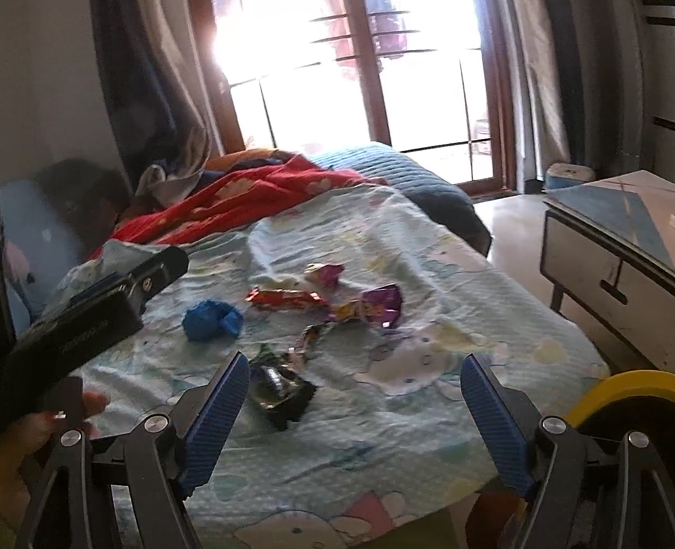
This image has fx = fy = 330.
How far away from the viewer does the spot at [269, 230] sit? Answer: About 56.8 centimetres from the camera.
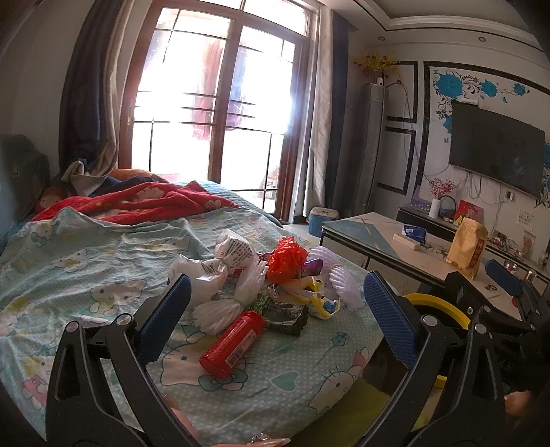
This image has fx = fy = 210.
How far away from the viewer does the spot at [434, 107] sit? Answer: About 169.4 centimetres from the camera.
